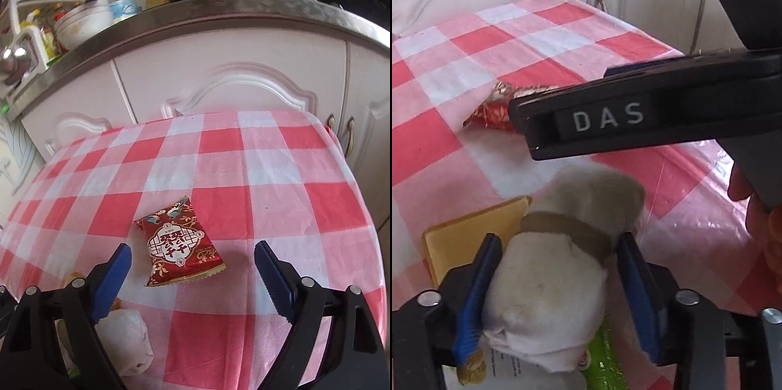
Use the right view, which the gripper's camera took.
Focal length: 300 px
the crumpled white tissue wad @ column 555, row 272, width 0.038m
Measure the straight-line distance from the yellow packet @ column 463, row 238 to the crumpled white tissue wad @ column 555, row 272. 0.056m
